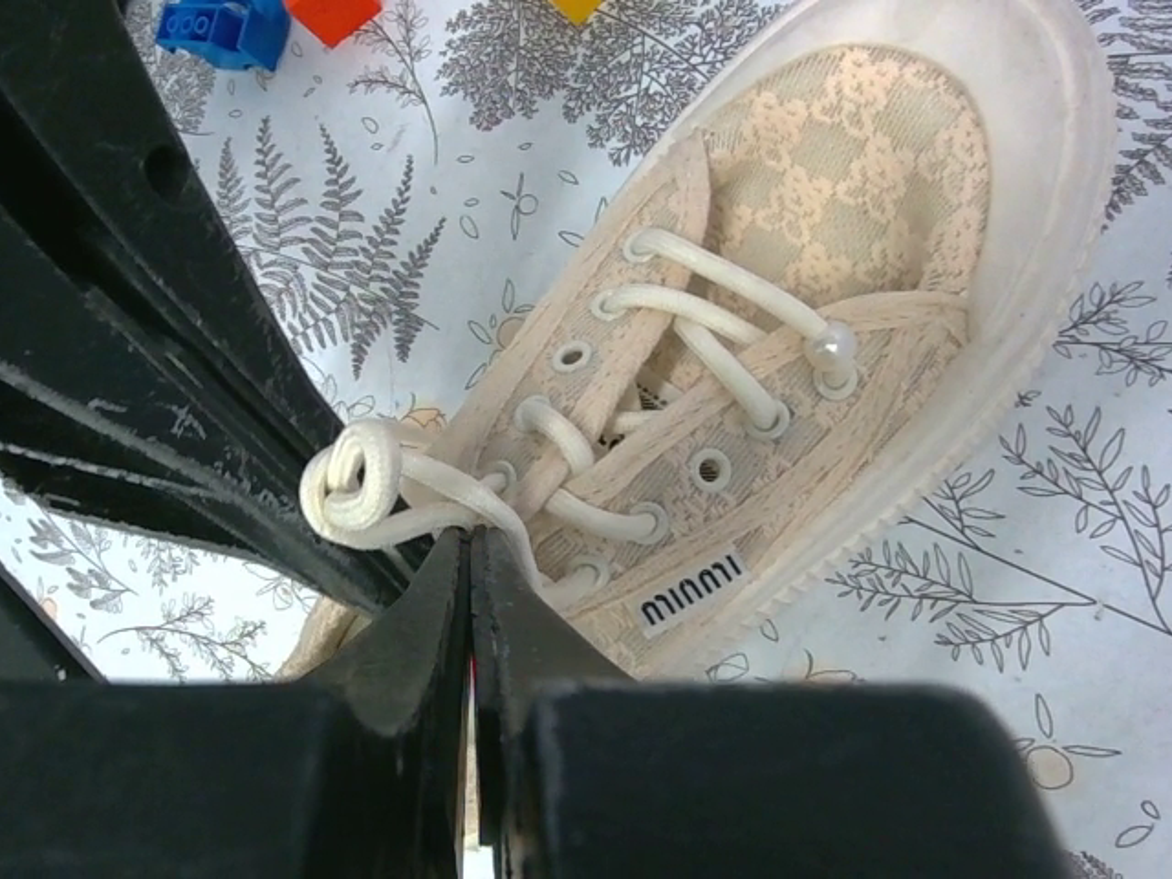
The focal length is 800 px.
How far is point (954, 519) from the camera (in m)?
0.190
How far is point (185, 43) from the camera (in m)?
0.301
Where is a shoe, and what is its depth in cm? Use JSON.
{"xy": [779, 347], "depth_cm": 15.8}
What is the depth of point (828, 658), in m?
0.199
